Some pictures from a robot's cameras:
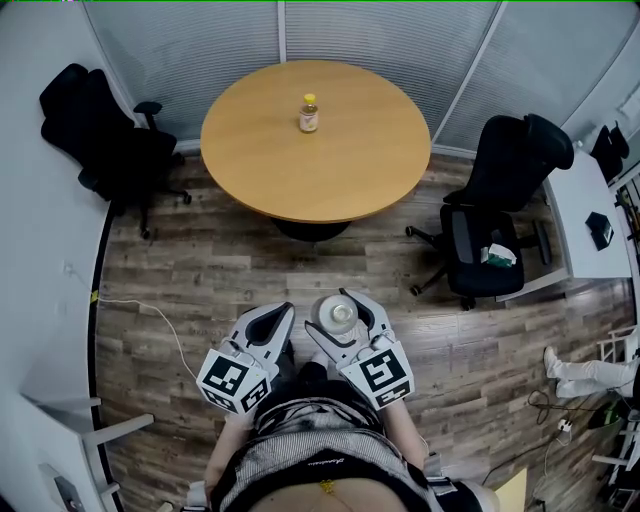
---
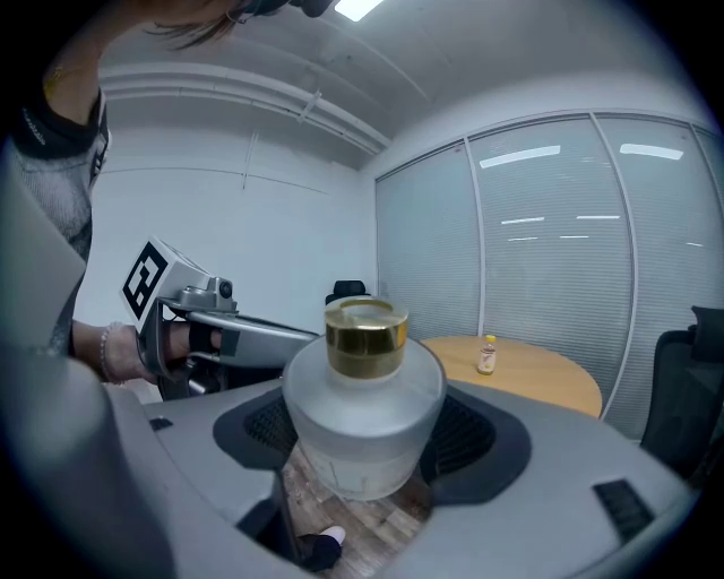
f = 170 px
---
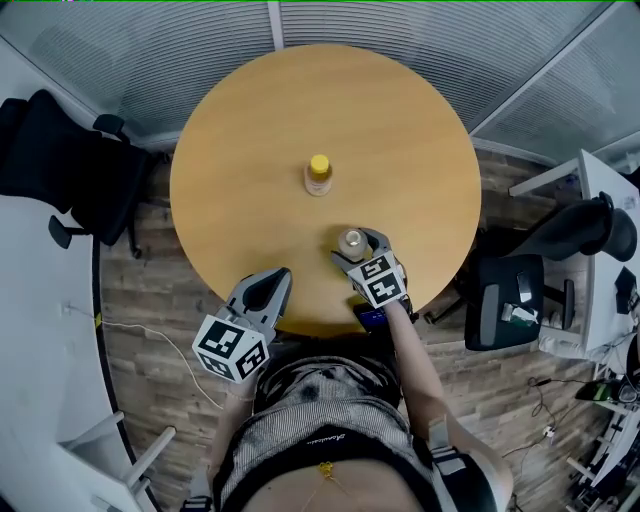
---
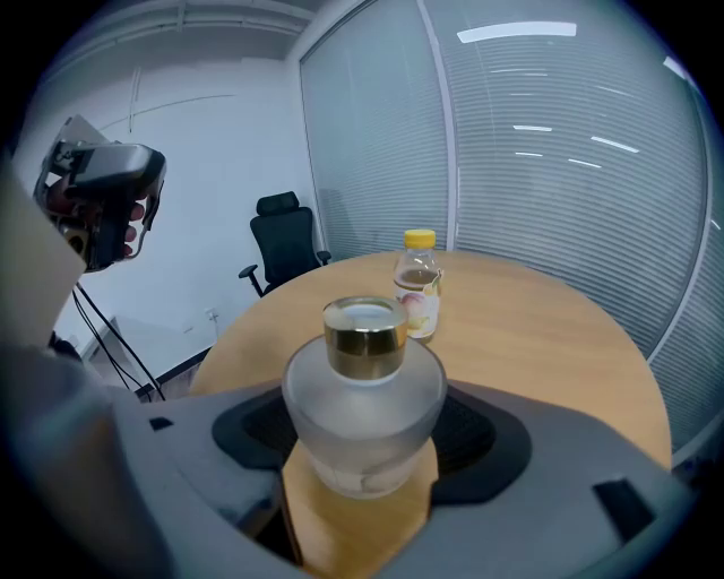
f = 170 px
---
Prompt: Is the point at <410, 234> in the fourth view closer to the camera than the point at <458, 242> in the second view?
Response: yep

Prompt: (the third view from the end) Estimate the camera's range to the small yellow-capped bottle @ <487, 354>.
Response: 0.60 m

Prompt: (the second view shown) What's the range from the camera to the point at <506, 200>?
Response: 0.93 m

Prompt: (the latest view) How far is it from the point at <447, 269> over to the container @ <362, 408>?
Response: 0.55 m

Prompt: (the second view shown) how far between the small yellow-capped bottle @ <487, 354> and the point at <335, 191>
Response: 2.04 m

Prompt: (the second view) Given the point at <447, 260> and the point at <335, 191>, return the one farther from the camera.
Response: the point at <335, 191>

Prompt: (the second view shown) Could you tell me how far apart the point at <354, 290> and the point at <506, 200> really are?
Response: 1.61 m

